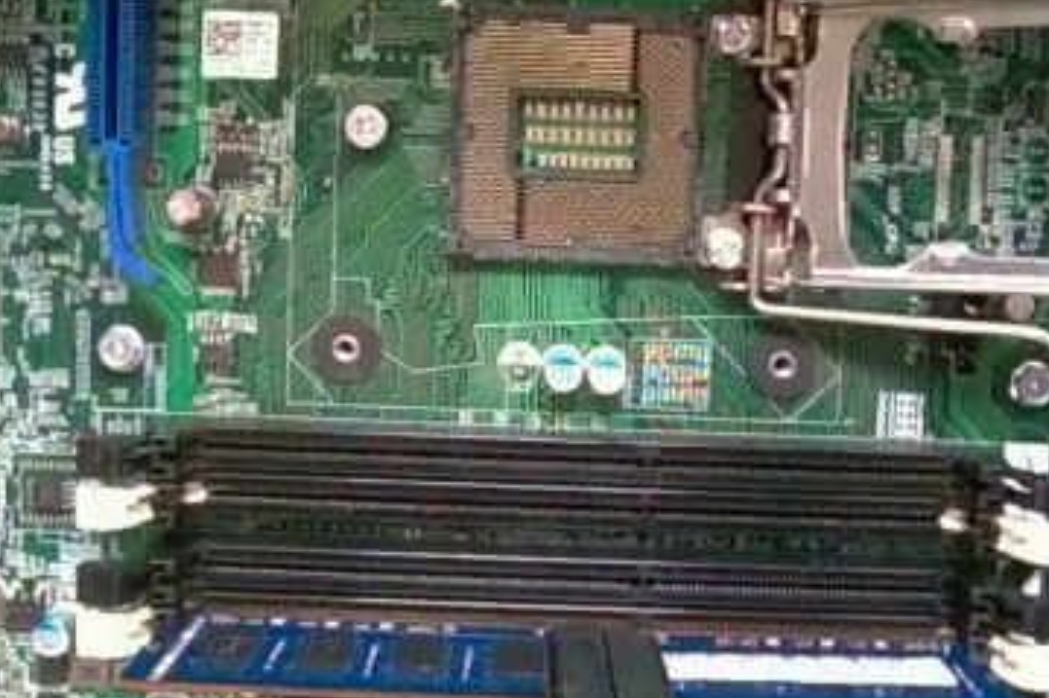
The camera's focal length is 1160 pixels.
Query: What distance is the open processor socket from the camera at?
Result: 19.4 cm.
Query: What distance is the motherboard from the camera at?
Result: 19.7 cm.
Query: What distance is the ram from the camera at?
Result: 18.3 cm.
